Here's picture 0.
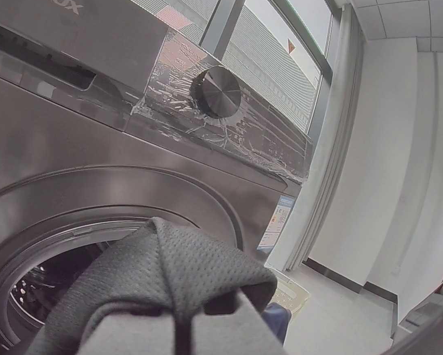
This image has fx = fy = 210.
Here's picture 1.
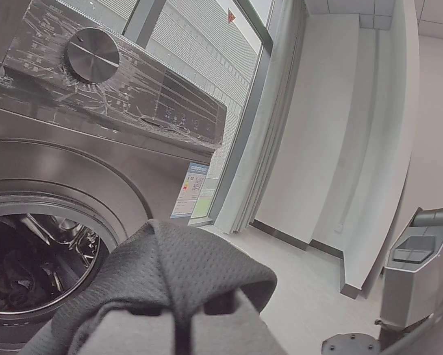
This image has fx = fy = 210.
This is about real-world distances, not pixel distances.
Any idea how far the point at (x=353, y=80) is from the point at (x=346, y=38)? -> About 57.4 centimetres.
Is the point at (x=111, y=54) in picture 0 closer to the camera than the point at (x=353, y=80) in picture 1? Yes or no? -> Yes.
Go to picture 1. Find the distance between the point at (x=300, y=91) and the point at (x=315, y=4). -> About 123.2 centimetres.
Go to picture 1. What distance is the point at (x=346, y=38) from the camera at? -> About 214.3 centimetres.
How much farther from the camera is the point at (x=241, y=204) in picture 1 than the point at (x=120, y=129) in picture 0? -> 185.8 centimetres.
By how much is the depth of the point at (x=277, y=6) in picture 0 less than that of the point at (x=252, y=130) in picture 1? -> 72.7 centimetres.
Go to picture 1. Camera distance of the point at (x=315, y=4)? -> About 210.2 centimetres.
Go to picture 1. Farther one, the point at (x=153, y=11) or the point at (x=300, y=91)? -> The point at (x=300, y=91).
